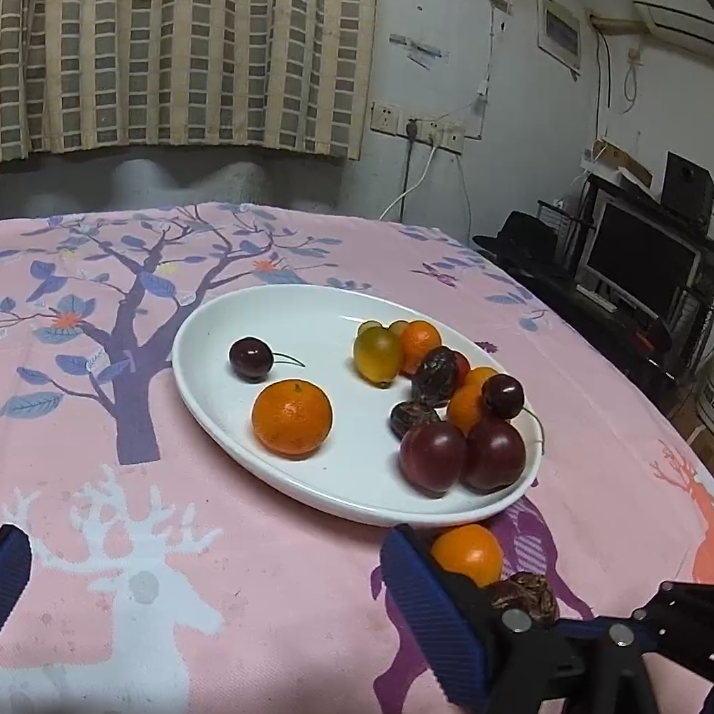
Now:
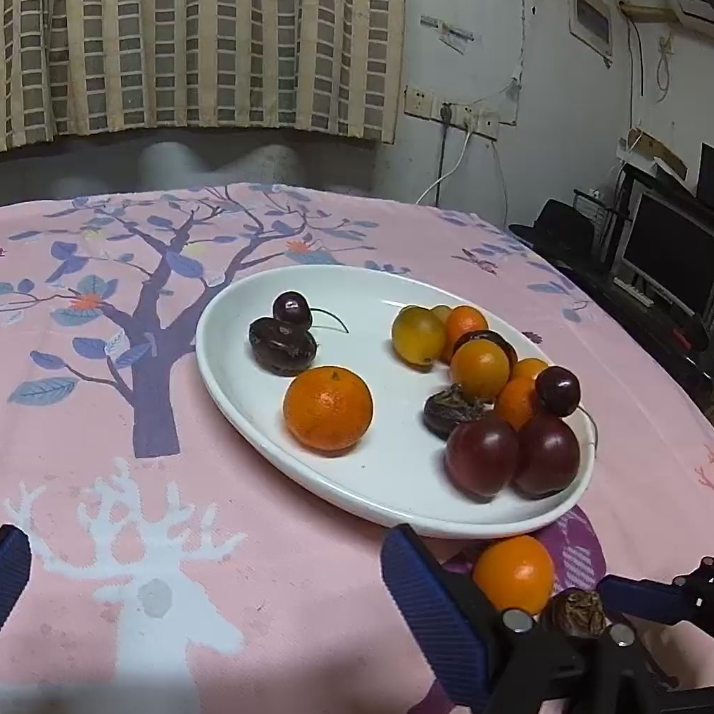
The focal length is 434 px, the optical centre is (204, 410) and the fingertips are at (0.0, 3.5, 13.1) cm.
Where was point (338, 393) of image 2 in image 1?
[300, 403]
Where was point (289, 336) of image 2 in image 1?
[256, 353]
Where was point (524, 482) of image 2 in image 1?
[473, 478]
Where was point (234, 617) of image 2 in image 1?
[215, 601]
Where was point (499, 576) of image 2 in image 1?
[451, 559]
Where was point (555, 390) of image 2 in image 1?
[500, 395]
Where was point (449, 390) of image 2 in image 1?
[412, 400]
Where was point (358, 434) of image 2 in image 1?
[319, 439]
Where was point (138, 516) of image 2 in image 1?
[125, 516]
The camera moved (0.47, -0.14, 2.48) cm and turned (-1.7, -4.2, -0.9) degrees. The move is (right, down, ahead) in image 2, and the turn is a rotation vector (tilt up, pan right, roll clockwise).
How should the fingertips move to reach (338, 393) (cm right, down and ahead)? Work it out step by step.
Same point in image 1: (300, 403)
Lens distortion: small
With the camera's turn undone = (300, 403) rotated by (1.7, 4.2, 0.9) degrees = (334, 392)
Shift in x = 334 - 338 = -4 px, too small to triangulate
Depth ≈ 19.4 cm
Right of the camera ≈ 6.2 cm
Down from the camera ≈ -0.8 cm
Offset = (right, down, depth) - fingertips = (6.2, -0.8, 19.4) - (0.0, 3.5, 13.1) = (6.2, -4.3, 6.3) cm
Between the fingers? no
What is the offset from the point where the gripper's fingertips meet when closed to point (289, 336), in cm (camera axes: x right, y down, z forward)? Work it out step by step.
Same point in image 1: (256, 353)
Lens distortion: small
With the camera's turn undone = (256, 353) rotated by (1.7, 4.2, 0.9) degrees = (290, 340)
Shift in y = 340 - 336 = 4 px, too small to triangulate
Depth ≈ 25.0 cm
Right of the camera = (x - centre x) × depth / focal length = (289 - 204) × 25.0 / 434 = 4.9 cm
Down from the camera = (y - centre y) × depth / focal length = (336 - 410) × 25.0 / 434 = -4.3 cm
Offset = (right, down, depth) - fingertips = (4.9, -4.3, 25.0) - (0.0, 3.5, 13.1) = (4.9, -7.8, 11.9) cm
Between the fingers? no
